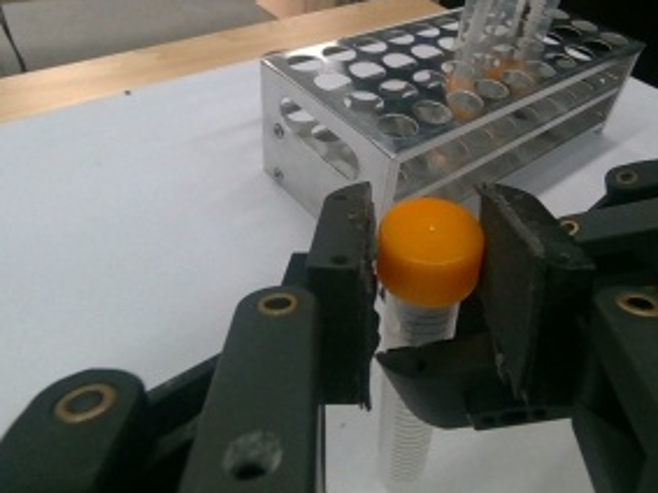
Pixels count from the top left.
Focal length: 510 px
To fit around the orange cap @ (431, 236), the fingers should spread 2 cm.
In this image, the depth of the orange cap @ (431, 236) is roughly 9 cm.
